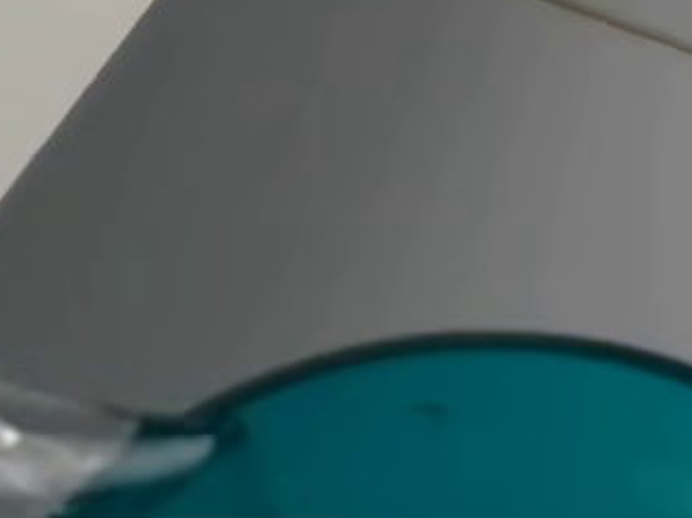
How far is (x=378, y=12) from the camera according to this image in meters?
0.459

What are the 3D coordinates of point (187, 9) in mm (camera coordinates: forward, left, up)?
(466, 53, 84)

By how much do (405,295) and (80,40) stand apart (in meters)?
0.153

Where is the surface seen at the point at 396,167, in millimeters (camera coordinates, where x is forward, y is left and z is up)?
(435, -16, 30)

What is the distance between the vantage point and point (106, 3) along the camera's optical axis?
0.978 feet

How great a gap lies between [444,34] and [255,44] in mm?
63

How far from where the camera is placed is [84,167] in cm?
44.5

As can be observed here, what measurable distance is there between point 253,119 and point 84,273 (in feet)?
0.243

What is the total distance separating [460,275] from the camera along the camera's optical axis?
0.417 meters

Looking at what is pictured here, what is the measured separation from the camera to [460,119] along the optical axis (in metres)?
0.439

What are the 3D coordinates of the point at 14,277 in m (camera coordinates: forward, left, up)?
(0.433, 0.103, -0.006)

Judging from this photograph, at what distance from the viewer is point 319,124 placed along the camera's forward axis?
0.445 metres

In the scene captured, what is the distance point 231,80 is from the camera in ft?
1.491

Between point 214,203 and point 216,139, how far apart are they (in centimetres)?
2.3

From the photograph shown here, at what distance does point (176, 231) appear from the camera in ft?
1.424

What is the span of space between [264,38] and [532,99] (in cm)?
9.3

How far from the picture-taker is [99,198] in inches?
17.36

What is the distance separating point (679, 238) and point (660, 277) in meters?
0.016
